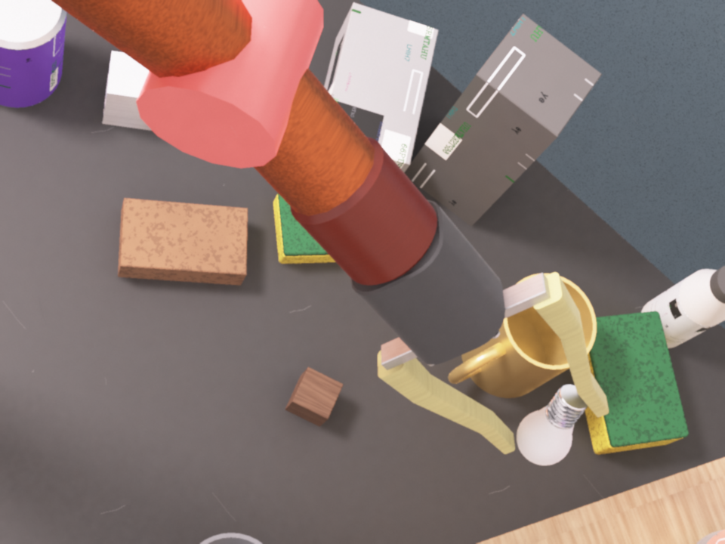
Prompt: How far away from the viewer does the cube at column 314, row 397 sit?
Response: ~39.7 inches.

Prompt: I need the actual distance from point column 516, row 310 to the sponge at column 634, row 384, not the on-screen one.
Response: ~19.6 inches.

Prompt: What's the depth to the sponge at column 634, row 384?
Response: ~42.3 inches.

Prompt: Please determine whether point column 566, row 88 is closer to the camera than point column 504, row 279.
Response: Yes.

Prompt: Could you figure out which of point column 516, row 310 and the box at column 382, row 76 is farther away?
Response: The box at column 382, row 76.

